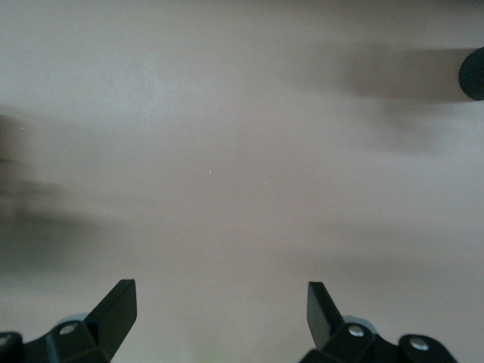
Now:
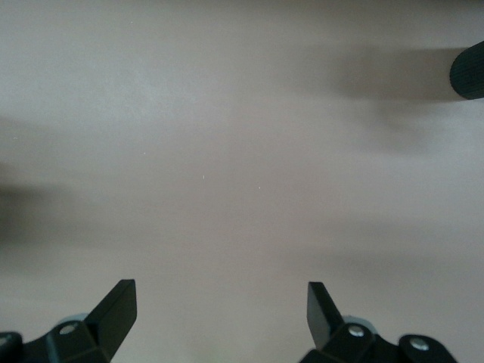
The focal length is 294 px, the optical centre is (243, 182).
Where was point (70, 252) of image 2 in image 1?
[75, 243]
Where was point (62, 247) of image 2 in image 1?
[67, 237]
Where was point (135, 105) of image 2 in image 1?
[143, 98]
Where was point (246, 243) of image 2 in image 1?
[249, 238]
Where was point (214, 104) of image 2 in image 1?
[222, 99]
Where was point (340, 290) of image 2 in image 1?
[342, 287]
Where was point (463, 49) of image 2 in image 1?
[473, 50]
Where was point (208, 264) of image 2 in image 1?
[211, 258]
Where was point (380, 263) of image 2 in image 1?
[382, 262]
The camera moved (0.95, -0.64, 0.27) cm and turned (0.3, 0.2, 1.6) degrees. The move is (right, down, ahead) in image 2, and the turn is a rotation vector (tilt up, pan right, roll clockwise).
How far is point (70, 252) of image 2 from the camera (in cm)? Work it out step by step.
Same point in image 1: (75, 243)
Lens distortion: small
With the camera's turn undone = (75, 243) rotated by (-0.3, -0.2, -1.6) degrees = (75, 249)
Parallax in x = 75 - 70 = 5 px, too small to triangulate
Depth ≈ 64.4 cm
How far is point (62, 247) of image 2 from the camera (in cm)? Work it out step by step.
Same point in image 1: (67, 237)
Lens distortion: small
With the camera's turn undone = (67, 237) rotated by (-0.3, -0.2, -1.6) degrees = (67, 244)
Parallax in x = 67 - 62 = 5 px, too small to triangulate
Depth ≈ 64.3 cm
